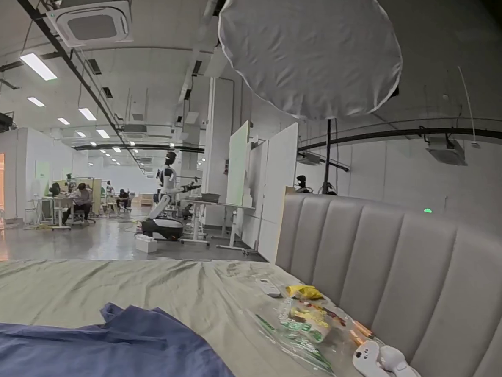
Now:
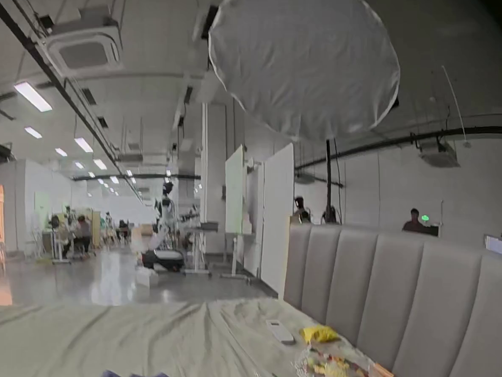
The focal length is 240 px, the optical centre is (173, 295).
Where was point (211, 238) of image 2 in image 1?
[212, 211]
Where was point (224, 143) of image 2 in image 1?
[230, 118]
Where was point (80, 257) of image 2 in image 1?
[80, 224]
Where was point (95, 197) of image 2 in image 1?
[96, 167]
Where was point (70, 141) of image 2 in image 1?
[74, 110]
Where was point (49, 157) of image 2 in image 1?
[51, 126]
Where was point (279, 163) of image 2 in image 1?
[282, 140]
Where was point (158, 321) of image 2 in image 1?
[155, 273]
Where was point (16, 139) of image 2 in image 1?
[19, 108]
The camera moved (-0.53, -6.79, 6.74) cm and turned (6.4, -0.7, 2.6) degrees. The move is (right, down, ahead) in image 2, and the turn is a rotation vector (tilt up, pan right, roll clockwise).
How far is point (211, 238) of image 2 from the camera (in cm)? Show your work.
Same point in image 1: (212, 211)
Lens distortion: small
Without the rotation = (212, 211) rotated by (-6.4, 0.7, -2.6) degrees = (211, 238)
Disparity in x = 211 - 211 = 0 px, too small to triangulate
Depth ≈ 507.2 cm
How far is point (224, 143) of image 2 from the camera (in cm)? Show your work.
Same point in image 1: (230, 118)
Lens distortion: too large to triangulate
Depth ≈ 494.7 cm
